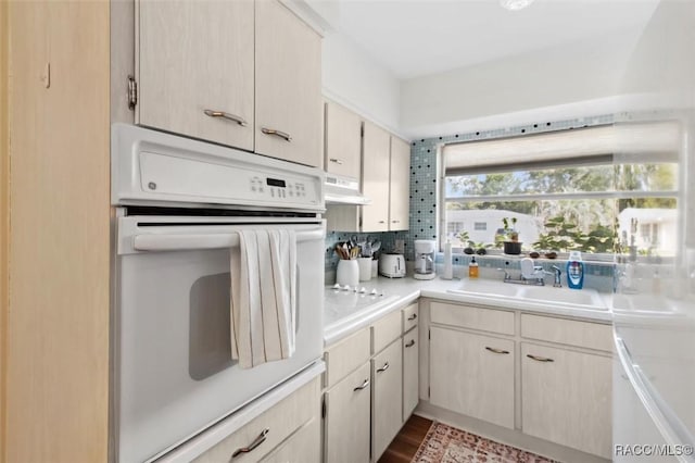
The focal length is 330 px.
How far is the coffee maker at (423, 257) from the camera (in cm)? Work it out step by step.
Opposite edges: (425, 239), (424, 279)
Actual size: about 31.3 cm
Apparent size = sqrt((425 - 424)^2 + (279 - 239)^2) = 40 px
Distance = focal length * actual size / apparent size = 330 * 31.3 / 40 = 258.2 cm
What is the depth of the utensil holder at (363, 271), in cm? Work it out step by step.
Opposite edges: (364, 257), (366, 281)
Actual size: about 18.2 cm
Apparent size = sqrt((366 - 364)^2 + (281 - 257)^2) = 24 px
Distance = focal length * actual size / apparent size = 330 * 18.2 / 24 = 250.2 cm
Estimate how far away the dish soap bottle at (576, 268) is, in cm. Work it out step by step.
Opposite edges: (575, 251), (575, 289)
Actual size: about 25.2 cm
Apparent size = 289 - 251 = 38 px
Distance = focal length * actual size / apparent size = 330 * 25.2 / 38 = 218.8 cm
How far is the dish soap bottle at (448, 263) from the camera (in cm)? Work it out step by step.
Opposite edges: (449, 241), (446, 279)
Actual size: about 30.2 cm
Apparent size = sqrt((449 - 446)^2 + (279 - 241)^2) = 38 px
Distance = focal length * actual size / apparent size = 330 * 30.2 / 38 = 262.3 cm
